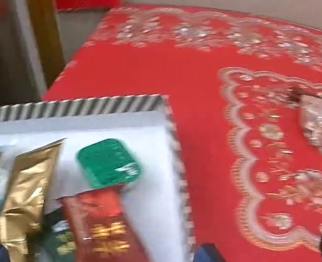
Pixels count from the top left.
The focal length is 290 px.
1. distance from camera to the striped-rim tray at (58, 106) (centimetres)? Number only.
26.1
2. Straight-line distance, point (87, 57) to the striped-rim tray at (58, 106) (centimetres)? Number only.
18.0
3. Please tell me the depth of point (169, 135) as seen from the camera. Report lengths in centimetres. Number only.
24.7
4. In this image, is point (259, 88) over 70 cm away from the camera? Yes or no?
No
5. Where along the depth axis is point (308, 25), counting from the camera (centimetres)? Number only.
64.2
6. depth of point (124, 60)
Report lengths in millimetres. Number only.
410
